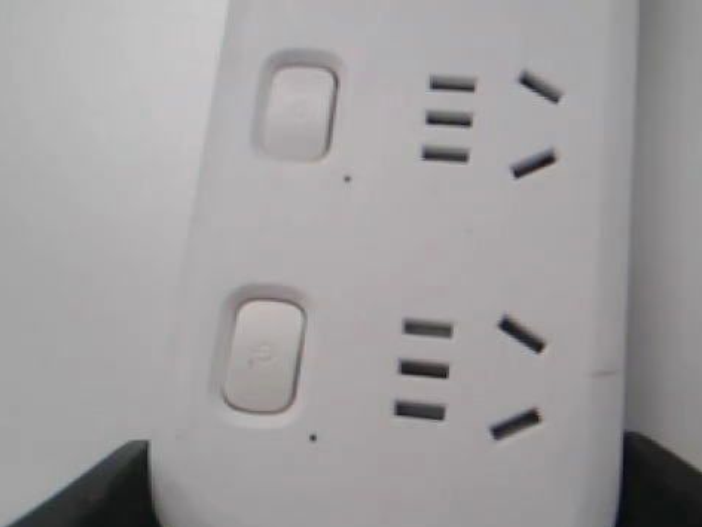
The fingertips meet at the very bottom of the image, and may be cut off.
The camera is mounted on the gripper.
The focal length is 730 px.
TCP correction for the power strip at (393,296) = Right 0.1 cm, up 3.6 cm.
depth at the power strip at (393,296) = 11.2 cm.
